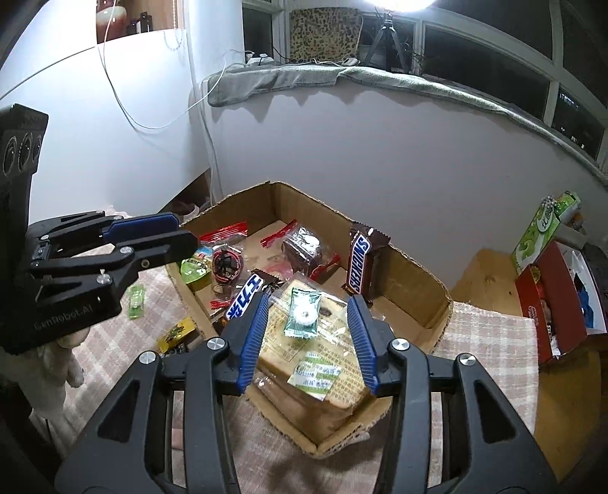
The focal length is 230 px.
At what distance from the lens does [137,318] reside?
0.220 meters

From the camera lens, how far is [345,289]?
24.7cm

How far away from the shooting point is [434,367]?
0.063 m

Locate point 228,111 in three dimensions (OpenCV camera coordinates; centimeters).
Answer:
(-22.9, -38.8, 59.9)

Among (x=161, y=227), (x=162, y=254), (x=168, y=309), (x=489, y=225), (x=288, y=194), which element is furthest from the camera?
(x=489, y=225)

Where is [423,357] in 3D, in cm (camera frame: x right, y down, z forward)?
(4.0, 4.0, 6.5)

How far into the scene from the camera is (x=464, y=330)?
199mm

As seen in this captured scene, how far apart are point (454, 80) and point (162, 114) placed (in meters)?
1.296

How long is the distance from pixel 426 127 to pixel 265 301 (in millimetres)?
551

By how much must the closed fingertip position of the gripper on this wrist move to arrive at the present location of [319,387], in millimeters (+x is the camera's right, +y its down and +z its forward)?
(9, 69, 16)

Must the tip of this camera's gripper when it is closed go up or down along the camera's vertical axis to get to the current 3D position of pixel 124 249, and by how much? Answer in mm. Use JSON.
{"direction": "up", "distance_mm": 32}

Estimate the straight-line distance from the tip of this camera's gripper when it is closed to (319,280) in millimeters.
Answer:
123

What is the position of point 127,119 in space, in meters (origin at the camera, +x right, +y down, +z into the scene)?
(-0.435, -0.297, 0.395)

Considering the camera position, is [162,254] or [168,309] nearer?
[162,254]

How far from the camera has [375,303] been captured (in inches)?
9.00

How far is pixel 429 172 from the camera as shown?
52.8 cm

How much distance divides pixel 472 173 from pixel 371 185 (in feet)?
0.947

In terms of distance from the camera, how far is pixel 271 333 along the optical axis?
176mm

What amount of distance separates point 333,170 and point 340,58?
0.745m

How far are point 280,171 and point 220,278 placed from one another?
52.3cm

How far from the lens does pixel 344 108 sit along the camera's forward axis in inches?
19.83

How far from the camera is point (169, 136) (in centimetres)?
55.0

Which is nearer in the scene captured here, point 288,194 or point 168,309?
point 168,309

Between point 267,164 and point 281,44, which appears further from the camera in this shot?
point 281,44

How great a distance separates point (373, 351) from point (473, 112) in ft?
1.936

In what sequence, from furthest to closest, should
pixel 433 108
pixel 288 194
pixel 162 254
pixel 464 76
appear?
pixel 464 76, pixel 433 108, pixel 288 194, pixel 162 254

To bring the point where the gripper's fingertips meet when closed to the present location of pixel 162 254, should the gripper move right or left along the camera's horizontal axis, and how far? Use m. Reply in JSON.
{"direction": "left", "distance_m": 0.080}
